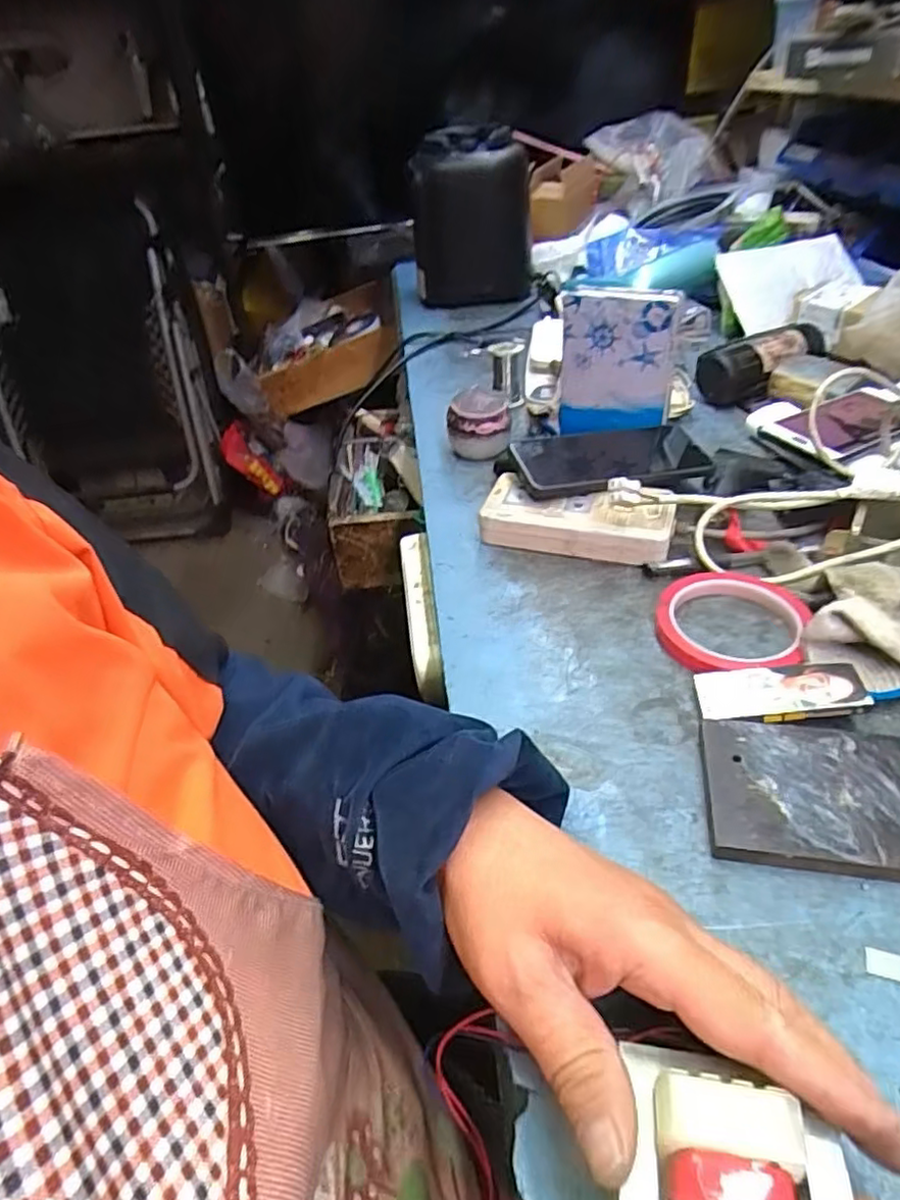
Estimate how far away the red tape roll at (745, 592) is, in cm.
44.5
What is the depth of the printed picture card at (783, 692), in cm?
38.9
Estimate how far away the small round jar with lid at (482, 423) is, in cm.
66.2
